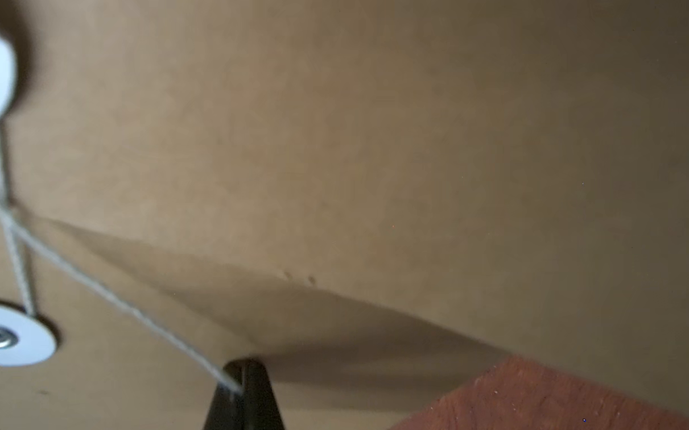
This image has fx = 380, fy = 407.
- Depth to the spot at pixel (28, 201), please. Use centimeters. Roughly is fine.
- Estimated at 5cm.
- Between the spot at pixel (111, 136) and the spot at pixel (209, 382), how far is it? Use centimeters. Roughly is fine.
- That's roughly 8cm.
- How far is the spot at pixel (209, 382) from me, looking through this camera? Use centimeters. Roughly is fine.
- Somewhere near 10cm.
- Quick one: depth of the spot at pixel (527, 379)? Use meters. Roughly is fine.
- 0.31m or so.
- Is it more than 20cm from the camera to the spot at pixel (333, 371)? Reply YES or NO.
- NO.
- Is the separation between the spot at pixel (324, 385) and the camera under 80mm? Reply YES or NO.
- NO.
